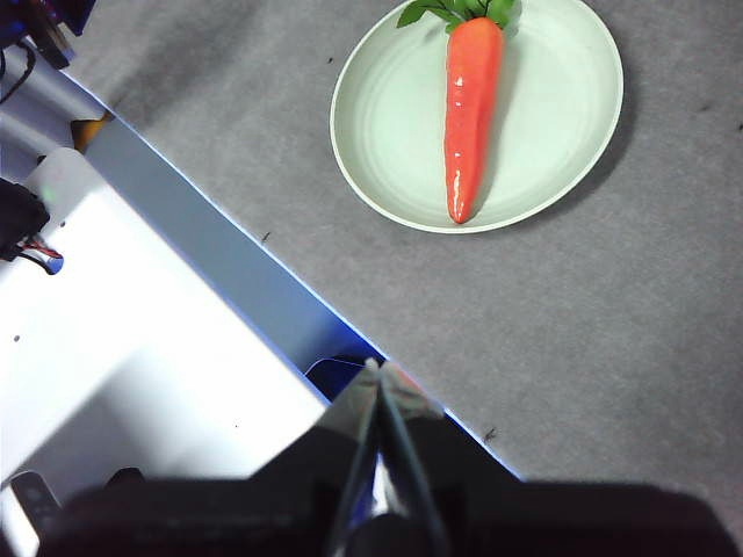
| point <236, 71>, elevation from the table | 0 mm. |
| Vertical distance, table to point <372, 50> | 20 mm. |
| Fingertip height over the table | 210 mm. |
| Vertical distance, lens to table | 340 mm. |
